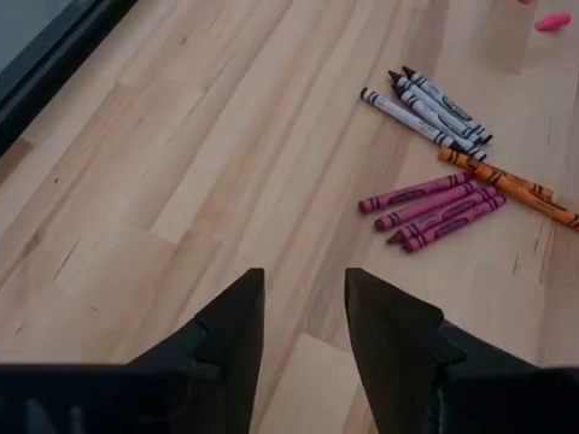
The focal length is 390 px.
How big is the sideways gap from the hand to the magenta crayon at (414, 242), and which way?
Roughly 3.1 inches right for the magenta crayon at (414, 242).

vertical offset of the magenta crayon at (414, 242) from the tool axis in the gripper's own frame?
The TCP, moving up or down in the gripper frame to center on the magenta crayon at (414, 242), needs to go 1.8 inches down.

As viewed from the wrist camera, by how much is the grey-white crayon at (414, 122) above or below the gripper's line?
It's 1.0 inches up.

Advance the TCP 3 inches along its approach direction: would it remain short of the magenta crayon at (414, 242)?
yep

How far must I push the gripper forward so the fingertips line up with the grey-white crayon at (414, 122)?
It's 8.2 inches.

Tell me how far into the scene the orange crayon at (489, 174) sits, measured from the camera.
It's 10.8 inches away.

